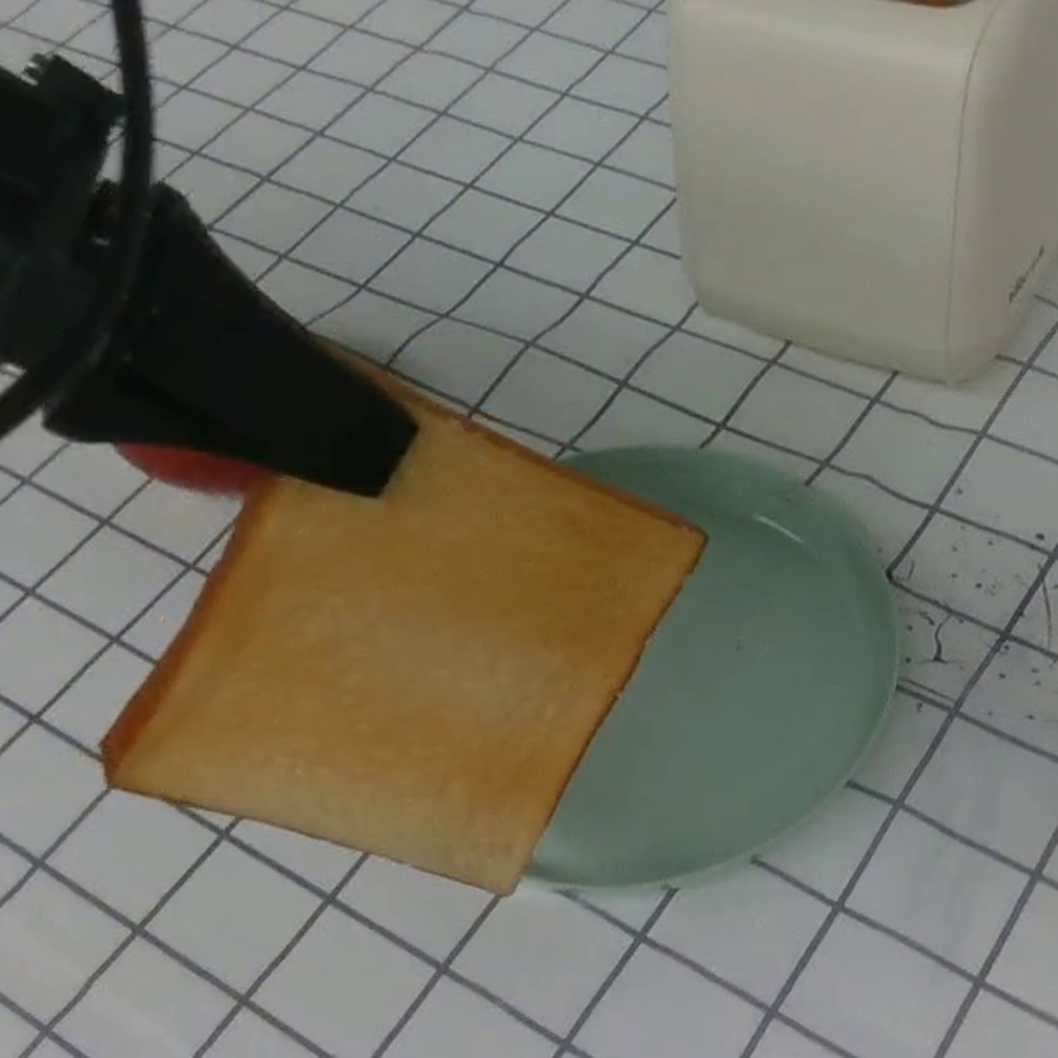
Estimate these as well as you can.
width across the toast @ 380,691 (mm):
110
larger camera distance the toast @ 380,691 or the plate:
plate
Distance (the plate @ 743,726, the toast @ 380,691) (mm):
160
